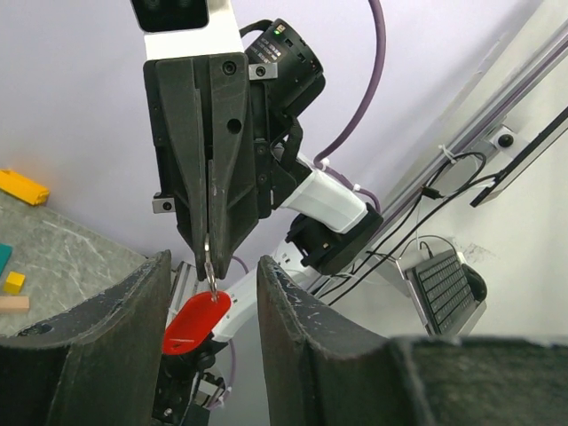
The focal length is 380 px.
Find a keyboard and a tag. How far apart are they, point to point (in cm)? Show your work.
Keyboard: at (442, 287), depth ≈ 74.3 cm
Tag: at (202, 312), depth ≈ 17.6 cm
Gap in the image plane ≈ 44.0 cm
Depth gap = 74.3 − 17.6 = 56.7 cm
Distance = √(gap in the image plane² + depth gap²) = √(44.0² + 56.7²) = 71.8 cm
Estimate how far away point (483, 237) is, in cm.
102.0
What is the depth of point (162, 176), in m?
0.25
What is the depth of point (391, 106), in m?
0.75
